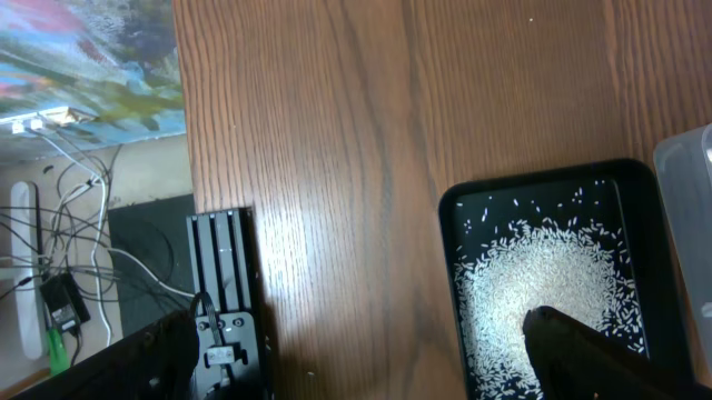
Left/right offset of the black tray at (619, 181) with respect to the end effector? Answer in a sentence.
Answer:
The TCP must translate sideways to align with the black tray at (619, 181), by 24.4 cm right.
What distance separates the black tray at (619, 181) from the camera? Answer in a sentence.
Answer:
In camera coordinates, the black tray at (619, 181) has a depth of 33.5 cm.
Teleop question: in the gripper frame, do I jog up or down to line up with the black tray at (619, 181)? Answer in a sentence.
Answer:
To aim directly at the black tray at (619, 181), the end effector must shift, in its own frame, down.
